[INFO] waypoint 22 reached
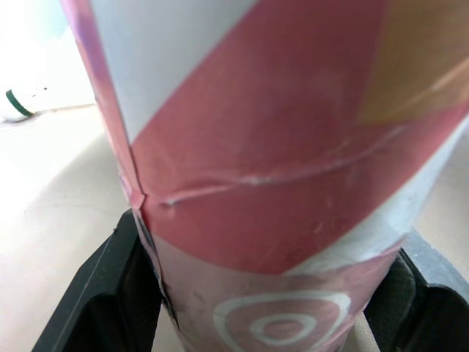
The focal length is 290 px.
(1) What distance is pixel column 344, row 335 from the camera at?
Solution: 3 in
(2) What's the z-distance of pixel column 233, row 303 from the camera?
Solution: 2 in
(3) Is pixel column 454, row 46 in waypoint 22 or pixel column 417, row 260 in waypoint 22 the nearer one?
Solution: pixel column 454, row 46 in waypoint 22
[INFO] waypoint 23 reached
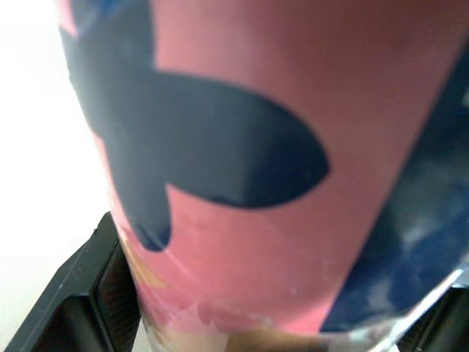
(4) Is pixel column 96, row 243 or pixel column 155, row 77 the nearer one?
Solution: pixel column 155, row 77
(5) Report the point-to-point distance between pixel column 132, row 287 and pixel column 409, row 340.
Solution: 3 in
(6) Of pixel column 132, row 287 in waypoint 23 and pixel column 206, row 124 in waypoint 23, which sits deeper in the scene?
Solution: pixel column 132, row 287 in waypoint 23
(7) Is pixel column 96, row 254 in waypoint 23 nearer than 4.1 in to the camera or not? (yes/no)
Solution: yes
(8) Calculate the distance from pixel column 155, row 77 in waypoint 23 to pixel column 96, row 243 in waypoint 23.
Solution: 2 in
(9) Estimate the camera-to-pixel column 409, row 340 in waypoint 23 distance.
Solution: 3 in
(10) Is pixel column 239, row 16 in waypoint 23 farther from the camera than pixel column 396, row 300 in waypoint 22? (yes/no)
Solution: no
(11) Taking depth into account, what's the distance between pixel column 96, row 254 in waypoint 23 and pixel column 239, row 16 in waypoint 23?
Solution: 2 in
